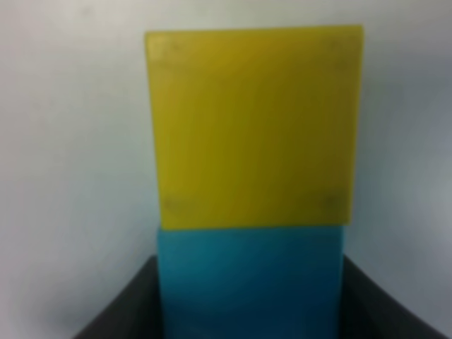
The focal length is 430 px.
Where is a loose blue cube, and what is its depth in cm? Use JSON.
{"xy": [251, 283], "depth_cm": 10.2}
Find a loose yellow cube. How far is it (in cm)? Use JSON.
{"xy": [254, 127], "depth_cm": 9.1}
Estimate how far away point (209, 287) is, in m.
0.102
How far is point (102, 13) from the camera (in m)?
0.115
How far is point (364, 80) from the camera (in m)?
0.126
